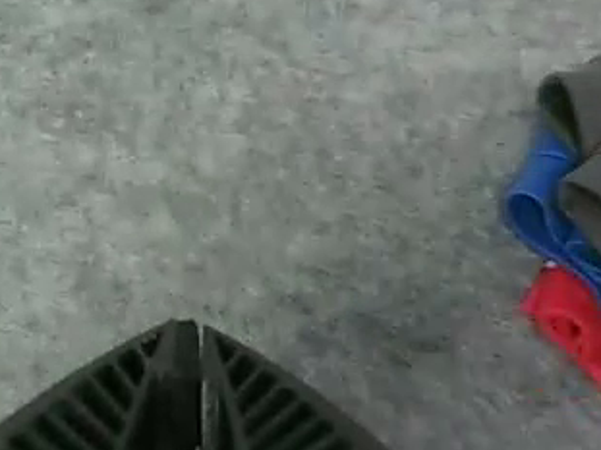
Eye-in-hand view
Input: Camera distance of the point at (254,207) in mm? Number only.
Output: 253
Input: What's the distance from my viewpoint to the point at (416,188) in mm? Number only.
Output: 264
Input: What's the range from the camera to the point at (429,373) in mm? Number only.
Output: 240
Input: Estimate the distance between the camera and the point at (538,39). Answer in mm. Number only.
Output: 295
